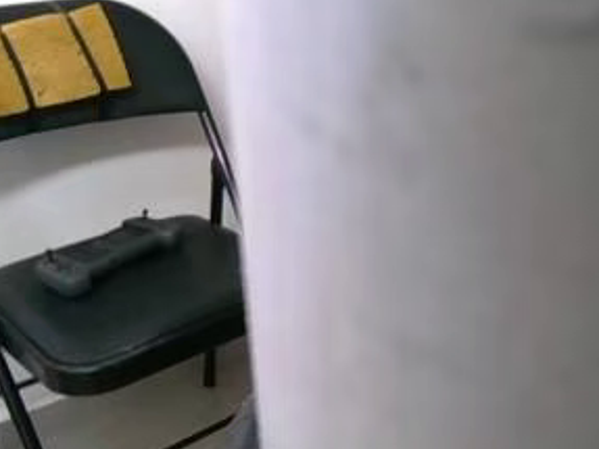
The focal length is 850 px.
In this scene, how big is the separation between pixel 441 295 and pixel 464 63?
0.049 ft

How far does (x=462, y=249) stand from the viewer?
0.052 metres

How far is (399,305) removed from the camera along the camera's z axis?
0.056 metres

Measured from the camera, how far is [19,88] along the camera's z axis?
41.58 inches

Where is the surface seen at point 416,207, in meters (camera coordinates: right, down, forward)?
(0.008, -0.001, 0.053)

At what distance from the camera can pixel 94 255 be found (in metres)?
1.059

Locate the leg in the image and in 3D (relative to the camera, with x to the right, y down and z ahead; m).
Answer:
(591, 272), at (0.018, 0.003, 0.050)

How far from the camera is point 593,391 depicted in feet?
0.169

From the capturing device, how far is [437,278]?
54 millimetres

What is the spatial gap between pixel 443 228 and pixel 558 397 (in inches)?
0.53

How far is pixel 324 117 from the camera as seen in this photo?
0.056 meters

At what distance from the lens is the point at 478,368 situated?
0.054 metres

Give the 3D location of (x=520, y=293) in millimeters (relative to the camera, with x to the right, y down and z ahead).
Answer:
(14, 4, 52)
